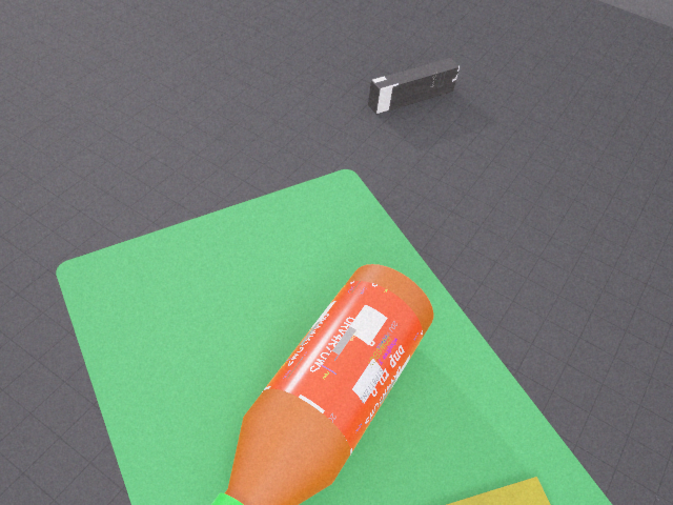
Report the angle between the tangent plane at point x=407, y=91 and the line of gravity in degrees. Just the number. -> 0
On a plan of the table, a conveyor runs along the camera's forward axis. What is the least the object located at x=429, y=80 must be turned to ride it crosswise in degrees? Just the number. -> 29
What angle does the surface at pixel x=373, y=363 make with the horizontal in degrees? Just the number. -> 36
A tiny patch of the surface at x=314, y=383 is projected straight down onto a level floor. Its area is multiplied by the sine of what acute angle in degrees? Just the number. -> 86
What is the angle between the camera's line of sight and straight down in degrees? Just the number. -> 39
